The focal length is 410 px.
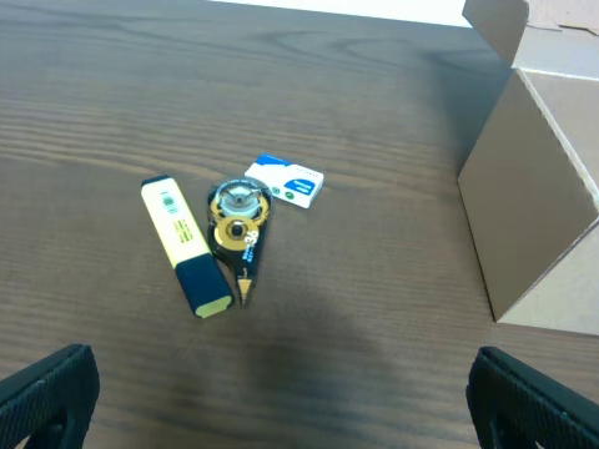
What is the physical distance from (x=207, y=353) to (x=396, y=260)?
0.139 meters

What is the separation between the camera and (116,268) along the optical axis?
0.821 feet

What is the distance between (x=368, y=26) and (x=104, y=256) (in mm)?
451

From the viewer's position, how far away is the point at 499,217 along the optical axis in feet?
0.889

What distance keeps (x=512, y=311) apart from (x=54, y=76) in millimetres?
440

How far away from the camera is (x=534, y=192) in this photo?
0.771 ft

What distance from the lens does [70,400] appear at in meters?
0.082

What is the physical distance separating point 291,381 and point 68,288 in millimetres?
144

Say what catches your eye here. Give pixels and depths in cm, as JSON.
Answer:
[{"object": "highlighter", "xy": [184, 247], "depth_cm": 24.9}]

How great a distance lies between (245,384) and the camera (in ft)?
0.701

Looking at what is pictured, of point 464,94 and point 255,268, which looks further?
point 464,94

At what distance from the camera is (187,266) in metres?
0.240

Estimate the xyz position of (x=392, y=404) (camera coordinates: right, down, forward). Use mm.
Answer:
(49, 96, 216)

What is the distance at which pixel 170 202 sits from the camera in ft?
0.891

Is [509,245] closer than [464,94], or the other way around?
[509,245]

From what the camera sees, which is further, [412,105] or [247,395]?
[412,105]

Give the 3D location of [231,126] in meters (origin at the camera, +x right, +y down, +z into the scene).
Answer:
(-0.061, -0.088, 0.361)

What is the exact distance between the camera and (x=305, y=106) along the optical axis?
1.295ft
